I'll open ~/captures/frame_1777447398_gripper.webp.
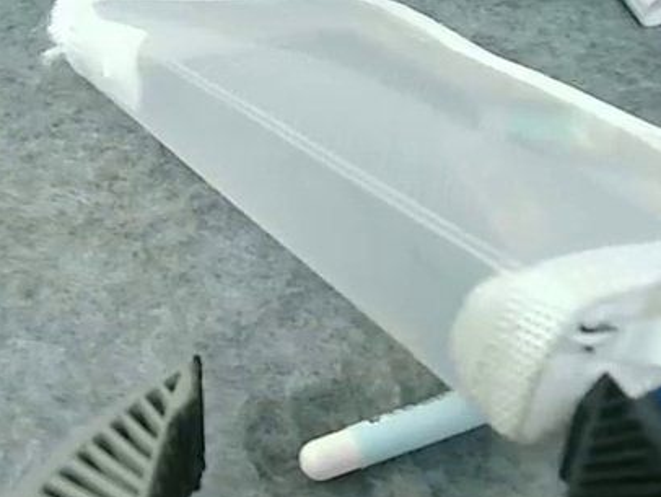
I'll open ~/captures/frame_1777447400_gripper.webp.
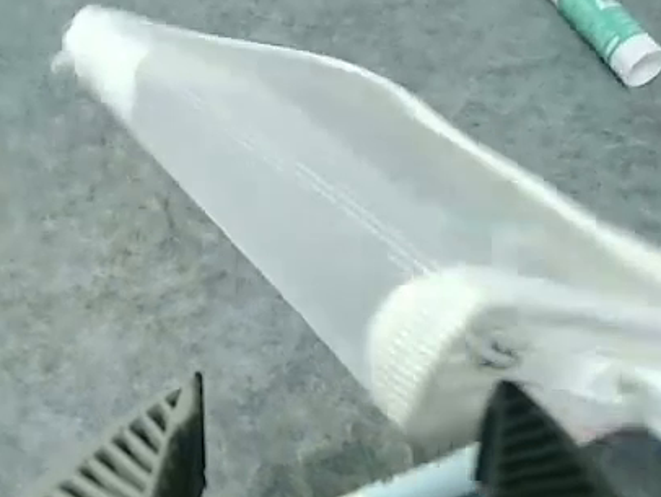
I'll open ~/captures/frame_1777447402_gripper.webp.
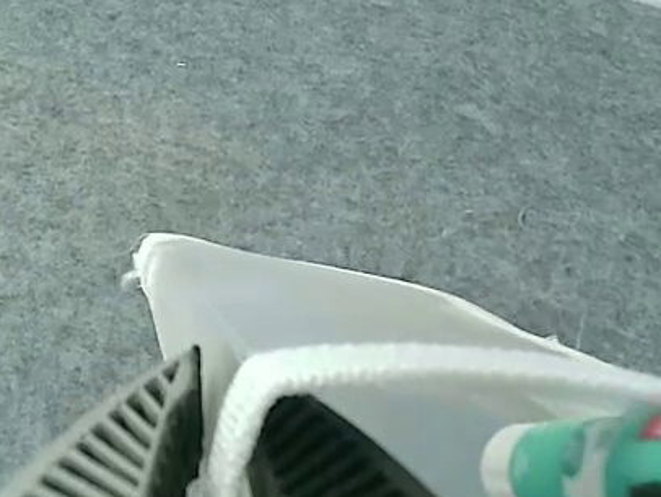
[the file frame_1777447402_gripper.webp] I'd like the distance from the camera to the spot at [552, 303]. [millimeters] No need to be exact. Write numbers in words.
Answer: Four hundred thirty-four millimetres
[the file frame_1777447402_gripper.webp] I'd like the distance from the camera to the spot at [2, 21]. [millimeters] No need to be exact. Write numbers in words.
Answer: Four hundred sixty-nine millimetres
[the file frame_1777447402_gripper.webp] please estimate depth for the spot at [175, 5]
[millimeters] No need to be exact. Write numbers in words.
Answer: Five hundred five millimetres
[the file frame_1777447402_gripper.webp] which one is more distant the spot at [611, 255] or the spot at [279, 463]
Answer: The spot at [611, 255]
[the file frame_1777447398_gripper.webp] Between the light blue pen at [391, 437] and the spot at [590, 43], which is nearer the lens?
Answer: The light blue pen at [391, 437]
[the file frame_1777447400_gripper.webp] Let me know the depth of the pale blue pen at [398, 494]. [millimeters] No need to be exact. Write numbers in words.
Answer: One hundred ninety-nine millimetres
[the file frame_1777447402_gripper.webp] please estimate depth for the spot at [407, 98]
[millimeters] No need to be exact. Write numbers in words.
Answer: Four hundred ninety-six millimetres
